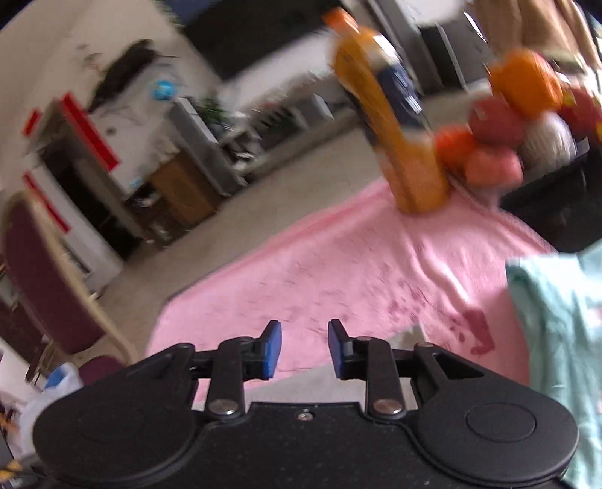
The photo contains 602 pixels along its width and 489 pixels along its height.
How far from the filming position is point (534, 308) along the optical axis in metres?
0.156

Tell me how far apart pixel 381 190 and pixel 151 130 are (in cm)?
237.1

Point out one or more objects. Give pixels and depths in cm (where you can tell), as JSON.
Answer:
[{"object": "mint-green garment", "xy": [560, 338]}, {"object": "orange bottle", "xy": [398, 131], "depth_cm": 28.8}]

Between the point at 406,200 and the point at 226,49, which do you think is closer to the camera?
the point at 406,200

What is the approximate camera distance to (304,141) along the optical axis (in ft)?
6.733

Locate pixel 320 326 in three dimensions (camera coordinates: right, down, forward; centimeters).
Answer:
(1.5, 7.8, 33.0)

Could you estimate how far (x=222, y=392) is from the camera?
0.199 feet

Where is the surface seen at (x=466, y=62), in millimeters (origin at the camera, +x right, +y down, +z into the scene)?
(1128, -1415, 1384)

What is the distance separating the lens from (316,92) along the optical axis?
1.843 m

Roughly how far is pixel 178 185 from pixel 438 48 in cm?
223.2

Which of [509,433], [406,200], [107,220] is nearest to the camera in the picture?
[509,433]

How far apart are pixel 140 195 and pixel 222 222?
2.929 ft

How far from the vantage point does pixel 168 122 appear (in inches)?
71.57

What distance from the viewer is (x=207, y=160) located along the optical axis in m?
2.041

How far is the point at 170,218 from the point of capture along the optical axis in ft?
7.181

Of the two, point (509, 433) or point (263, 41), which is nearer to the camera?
point (509, 433)

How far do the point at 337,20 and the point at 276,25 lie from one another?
199.5 cm

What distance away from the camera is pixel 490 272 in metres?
0.251
